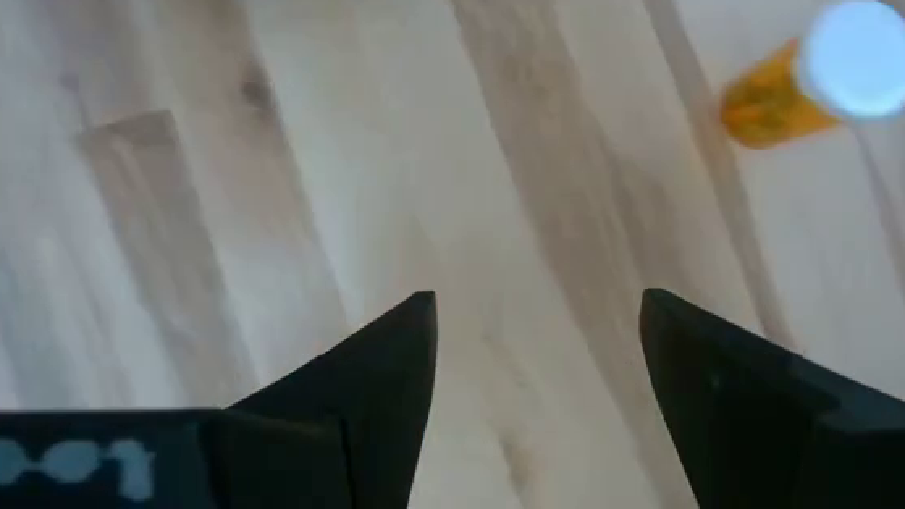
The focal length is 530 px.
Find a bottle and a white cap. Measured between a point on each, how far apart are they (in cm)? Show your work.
Bottle: at (842, 78), depth ≈ 19.1 cm
White cap: at (860, 50), depth ≈ 19.3 cm
Difference across the image ≈ 1.4 cm
Depth difference = 19.3 - 19.1 = 0.2 cm
Distance = √(difference across the image² + depth difference²) = √(1.4² + 0.2²) = 1.4 cm
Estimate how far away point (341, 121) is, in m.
0.228
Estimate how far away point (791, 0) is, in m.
0.265
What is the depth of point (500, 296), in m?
0.228
